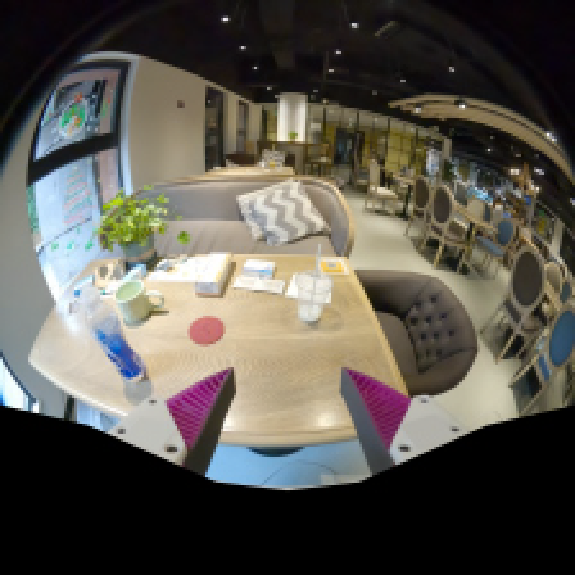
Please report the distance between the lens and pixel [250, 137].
Roughly 195.6 inches from the viewpoint.

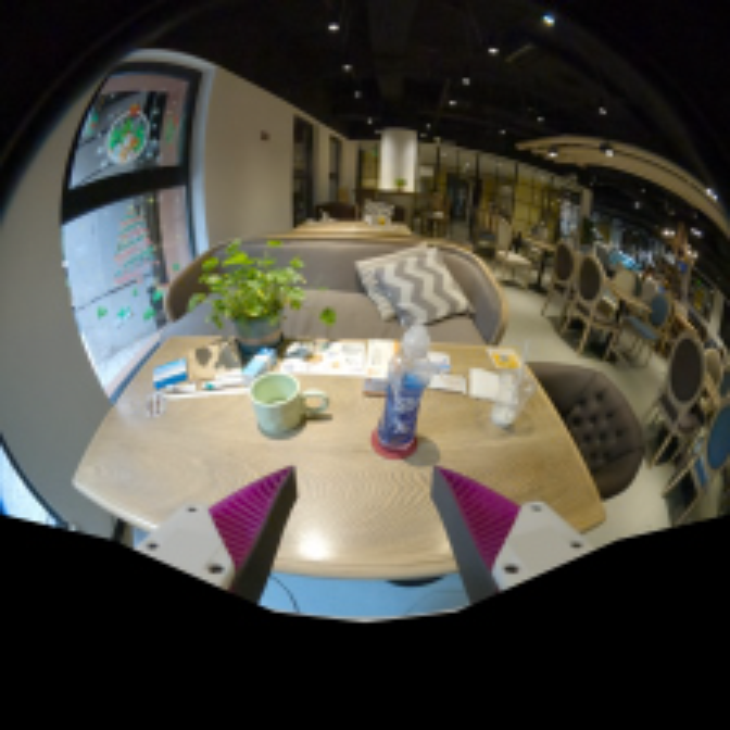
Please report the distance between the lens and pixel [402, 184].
Roughly 175.1 inches from the viewpoint.

